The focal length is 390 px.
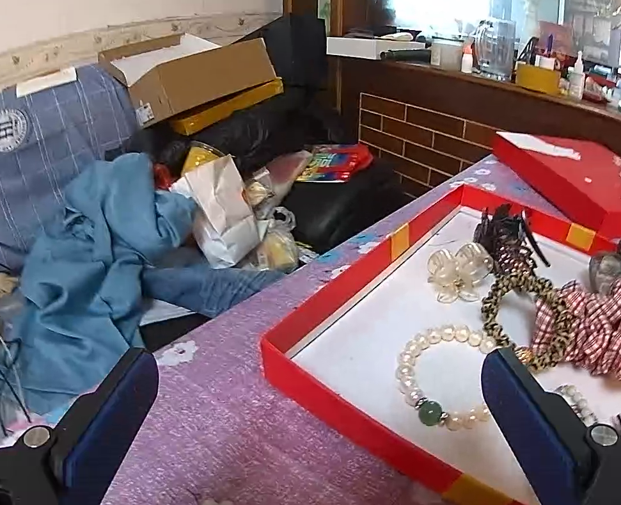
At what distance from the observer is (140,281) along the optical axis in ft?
2.349

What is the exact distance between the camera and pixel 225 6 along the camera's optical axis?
50.76 inches

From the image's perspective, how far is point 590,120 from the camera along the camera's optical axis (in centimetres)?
64.4

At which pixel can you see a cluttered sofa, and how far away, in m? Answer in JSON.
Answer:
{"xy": [5, 227], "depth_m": 0.785}

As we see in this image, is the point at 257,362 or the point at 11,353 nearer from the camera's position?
the point at 257,362

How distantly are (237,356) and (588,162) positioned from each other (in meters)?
0.511

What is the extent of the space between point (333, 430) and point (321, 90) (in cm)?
120.4

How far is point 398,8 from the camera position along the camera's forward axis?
43.46 inches

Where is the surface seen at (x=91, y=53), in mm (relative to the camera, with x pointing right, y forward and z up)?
(-726, 1024, 642)

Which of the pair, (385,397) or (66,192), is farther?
(66,192)

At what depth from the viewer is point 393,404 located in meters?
0.188

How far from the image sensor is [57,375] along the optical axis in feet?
1.882

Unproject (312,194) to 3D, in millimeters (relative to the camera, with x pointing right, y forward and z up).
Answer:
(5, 1002, 149)

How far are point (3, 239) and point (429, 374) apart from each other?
3.394 feet

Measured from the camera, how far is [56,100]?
0.854 meters

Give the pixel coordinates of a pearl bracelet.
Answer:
(443,377)

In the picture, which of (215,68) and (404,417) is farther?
(215,68)

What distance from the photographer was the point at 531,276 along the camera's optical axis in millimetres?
218

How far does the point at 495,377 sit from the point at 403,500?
3.64 inches

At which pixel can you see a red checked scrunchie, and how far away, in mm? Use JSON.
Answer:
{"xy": [593, 323], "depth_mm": 184}
